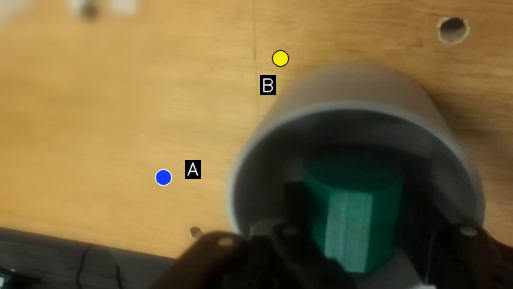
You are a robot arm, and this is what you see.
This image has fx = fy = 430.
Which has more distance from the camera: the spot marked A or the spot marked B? The spot marked A
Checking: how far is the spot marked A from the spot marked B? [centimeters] 9.9 centimeters
